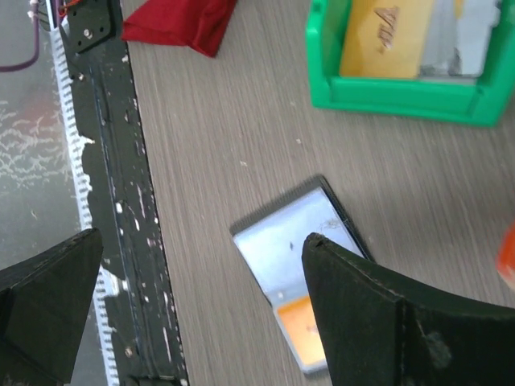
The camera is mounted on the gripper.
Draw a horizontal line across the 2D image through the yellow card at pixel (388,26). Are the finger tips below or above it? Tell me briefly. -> The finger tips appear below the yellow card at pixel (388,26) in the 2D image.
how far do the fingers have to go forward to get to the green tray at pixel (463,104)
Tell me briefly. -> 10.5 centimetres from the fingertips.
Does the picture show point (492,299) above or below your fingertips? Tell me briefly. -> Point (492,299) appears below the fingertips in the picture.
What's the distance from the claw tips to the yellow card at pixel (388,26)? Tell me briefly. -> That's about 22.0 centimetres.
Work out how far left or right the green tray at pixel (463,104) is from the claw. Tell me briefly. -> 16.8 centimetres to the right to line up with the green tray at pixel (463,104).
